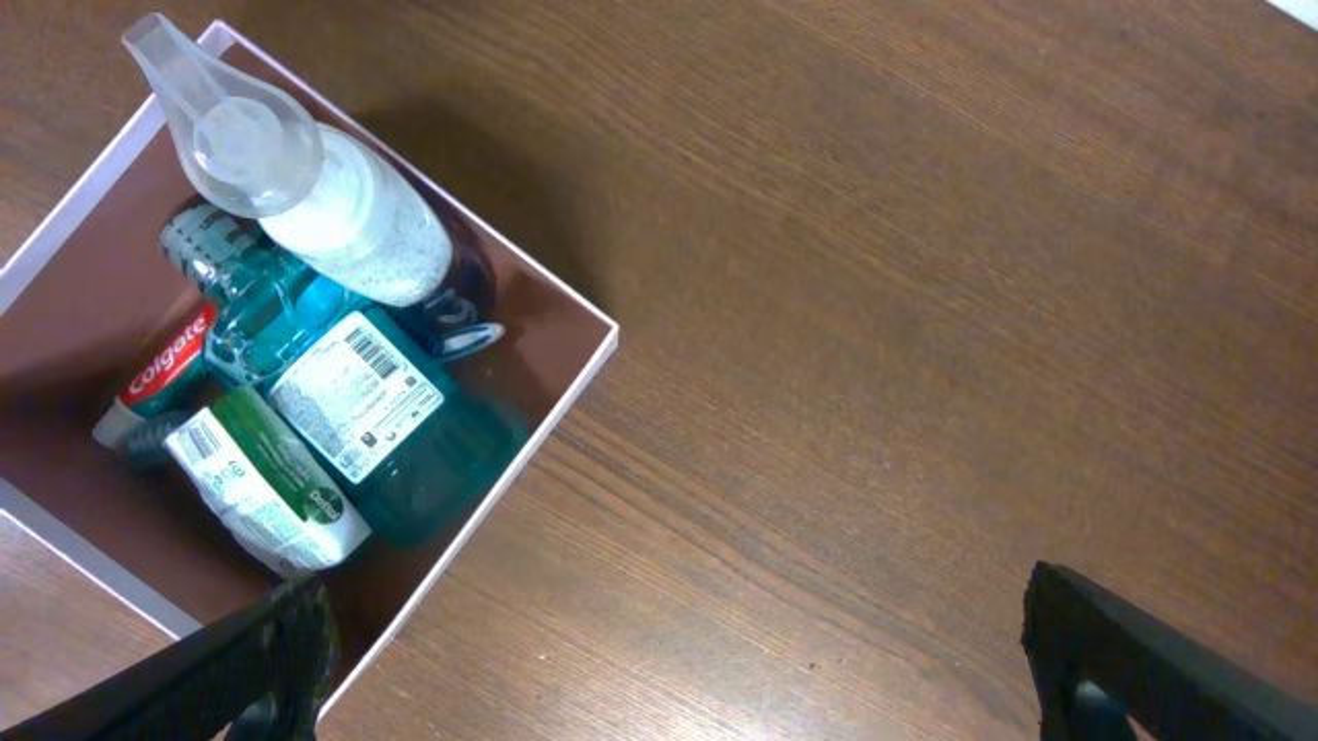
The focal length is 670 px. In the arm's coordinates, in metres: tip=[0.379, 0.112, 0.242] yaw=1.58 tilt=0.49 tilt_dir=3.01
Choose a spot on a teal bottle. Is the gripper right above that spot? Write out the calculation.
Teal bottle: at (414, 443)
Going straight down, the gripper lands at: (617, 464)
Error right in the image ≈ -0.093 m
Error up in the image ≈ 0.013 m
Image right, in the arm's axes = (cos(yaw), sin(yaw)) = (cos(1.58), sin(1.58)) = (-0.009, 1.000)
Image up, in the arm's axes = (-sin(yaw), cos(yaw)) = (-1.000, -0.009)
Move = error right × image right + error up × image up = -0.093 × (-0.009, 1.000) + 0.013 × (-1.000, -0.009) = (-0.012, -0.093) m
Target = tip + move = (0.379, 0.112) + (-0.012, -0.093) = (0.367, 0.019) m
Distance to move = √((-0.012)² + (-0.093)²) = 0.094 m
Lined up (within 0.02 m)? 0.094 ≥ 0.02, so no
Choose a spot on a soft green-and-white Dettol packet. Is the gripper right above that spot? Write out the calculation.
Soft green-and-white Dettol packet: at (276, 501)
Going straight down, the gripper lands at: (617, 464)
Error right in the image ≈ -0.144 m
Error up in the image ≈ -0.011 m
Image right, in the arm's axes = (cos(yaw), sin(yaw)) = (cos(1.58), sin(1.58)) = (-0.009, 1.000)
Image up, in the arm's axes = (-sin(yaw), cos(yaw)) = (-1.000, -0.009)
Move = error right × image right + error up × image up = -0.144 × (-0.009, 1.000) + (-0.011) × (-1.000, -0.009) = (0.012, -0.144) m
Target = tip + move = (0.379, 0.112) + (0.012, -0.144) = (0.391, -0.032) m
Distance to move = √(0.012² + (-0.144)²) = 0.144 m
Lined up (within 0.02 m)? 0.144 ≥ 0.02, so no
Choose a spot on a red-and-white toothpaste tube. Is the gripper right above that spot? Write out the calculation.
Red-and-white toothpaste tube: at (157, 390)
Going straight down, the gripper lands at: (617, 464)
Error right in the image ≈ -0.217 m
Error up in the image ≈ 0.036 m
Image right, in the arm's axes = (cos(yaw), sin(yaw)) = (cos(1.58), sin(1.58)) = (-0.009, 1.000)
Image up, in the arm's axes = (-sin(yaw), cos(yaw)) = (-1.000, -0.009)
Move = error right × image right + error up × image up = -0.217 × (-0.009, 1.000) + 0.036 × (-1.000, -0.009) = (-0.034, -0.217) m
Target = tip + move = (0.379, 0.112) + (-0.034, -0.217) = (0.345, -0.105) m
Distance to move = √((-0.034)² + (-0.217)²) = 0.220 m
Lined up (within 0.02 m)? 0.220 ≥ 0.02, so no
